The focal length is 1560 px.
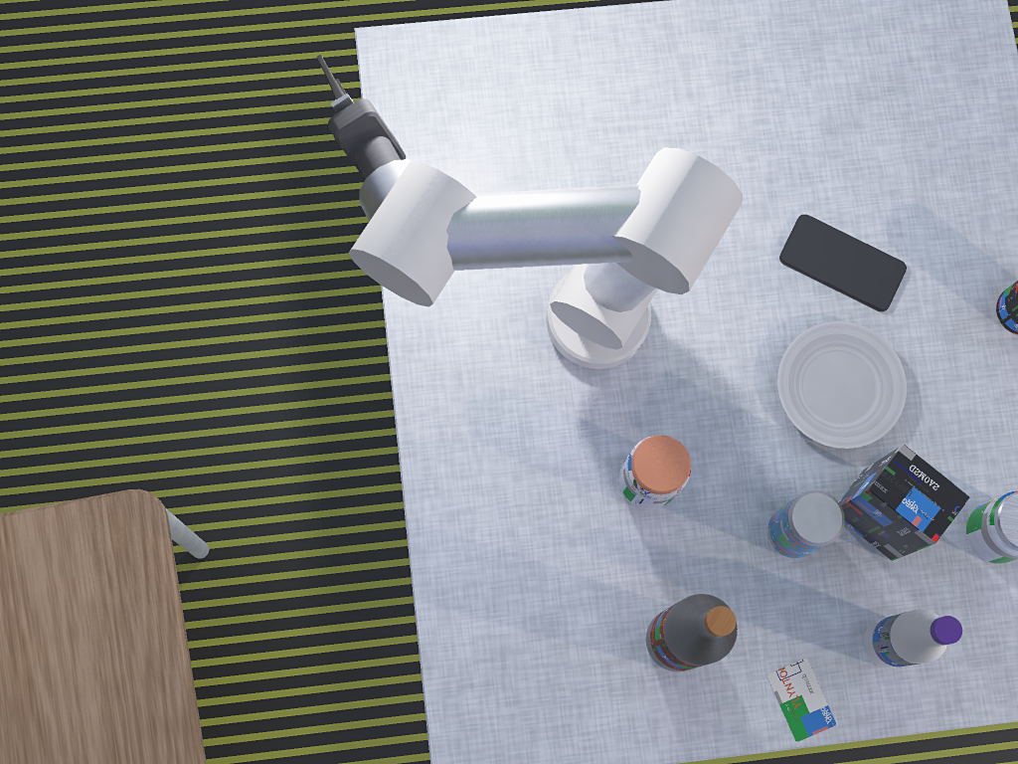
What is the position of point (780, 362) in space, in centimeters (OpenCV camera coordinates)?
(33.9, -2.4, 194.0)

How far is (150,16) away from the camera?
106.29 inches

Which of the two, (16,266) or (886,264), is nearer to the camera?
(886,264)

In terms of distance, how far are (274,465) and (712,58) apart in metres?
0.984

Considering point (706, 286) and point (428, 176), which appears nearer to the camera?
point (428, 176)

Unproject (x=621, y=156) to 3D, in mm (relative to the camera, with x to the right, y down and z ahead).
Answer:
(146, -291, 2013)

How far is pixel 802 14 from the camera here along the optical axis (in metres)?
2.070

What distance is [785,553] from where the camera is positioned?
74.22 inches

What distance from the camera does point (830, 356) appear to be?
196.1cm

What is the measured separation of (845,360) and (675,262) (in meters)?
0.555

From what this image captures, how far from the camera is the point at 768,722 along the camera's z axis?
1.859m

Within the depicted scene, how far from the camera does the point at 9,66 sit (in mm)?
2667

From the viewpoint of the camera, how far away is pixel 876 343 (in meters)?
1.955

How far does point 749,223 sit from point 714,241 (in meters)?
0.505

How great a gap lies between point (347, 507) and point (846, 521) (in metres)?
0.914

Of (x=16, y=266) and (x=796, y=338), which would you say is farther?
(x=16, y=266)

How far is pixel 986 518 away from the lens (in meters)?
1.847
